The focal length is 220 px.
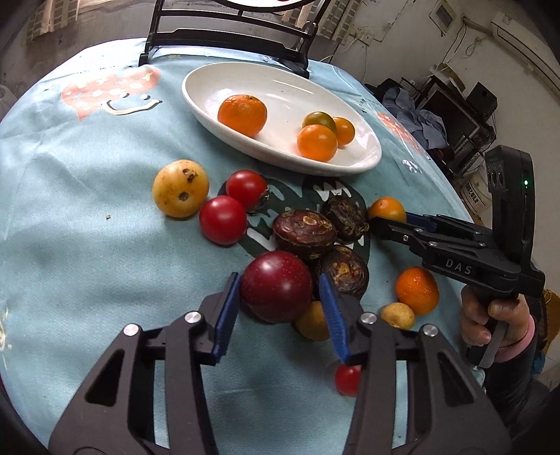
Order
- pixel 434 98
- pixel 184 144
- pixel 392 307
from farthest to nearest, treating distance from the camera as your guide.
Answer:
pixel 434 98 > pixel 184 144 > pixel 392 307

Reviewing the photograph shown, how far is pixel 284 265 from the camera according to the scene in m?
0.11

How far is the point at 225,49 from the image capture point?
1.283 feet

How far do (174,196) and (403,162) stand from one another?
0.33 metres

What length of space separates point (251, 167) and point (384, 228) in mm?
130

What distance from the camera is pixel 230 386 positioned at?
0.294ft

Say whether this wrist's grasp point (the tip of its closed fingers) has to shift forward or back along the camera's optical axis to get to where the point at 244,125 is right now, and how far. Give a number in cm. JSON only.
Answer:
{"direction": "forward", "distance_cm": 4.3}

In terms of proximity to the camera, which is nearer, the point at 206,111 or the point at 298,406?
the point at 298,406

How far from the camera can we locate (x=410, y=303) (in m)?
0.14

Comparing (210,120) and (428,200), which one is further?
(428,200)

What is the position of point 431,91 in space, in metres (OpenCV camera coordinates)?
(1.116, -0.962, 1.069)

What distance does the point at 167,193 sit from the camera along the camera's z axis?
117 millimetres

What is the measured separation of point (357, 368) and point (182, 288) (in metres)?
0.11

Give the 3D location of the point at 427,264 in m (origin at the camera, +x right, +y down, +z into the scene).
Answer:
(0.104, 0.030, 0.125)

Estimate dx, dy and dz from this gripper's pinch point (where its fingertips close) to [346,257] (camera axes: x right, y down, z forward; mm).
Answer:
(45, -11, 10)

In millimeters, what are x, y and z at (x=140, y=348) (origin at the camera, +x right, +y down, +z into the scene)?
(-50, 45, 55)

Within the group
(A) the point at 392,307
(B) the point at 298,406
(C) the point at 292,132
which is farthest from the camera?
(C) the point at 292,132

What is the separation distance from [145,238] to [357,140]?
0.916 feet

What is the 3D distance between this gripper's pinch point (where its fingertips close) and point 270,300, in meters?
0.03

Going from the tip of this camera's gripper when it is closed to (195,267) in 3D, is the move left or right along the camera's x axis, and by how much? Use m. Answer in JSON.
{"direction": "left", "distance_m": 0.052}

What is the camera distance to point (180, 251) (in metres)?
0.12

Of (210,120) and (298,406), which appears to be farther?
(210,120)

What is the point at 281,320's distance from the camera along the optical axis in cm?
10.6

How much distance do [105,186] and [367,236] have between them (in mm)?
233

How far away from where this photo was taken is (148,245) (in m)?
0.12

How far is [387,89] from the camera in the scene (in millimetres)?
957

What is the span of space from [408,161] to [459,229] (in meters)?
0.18
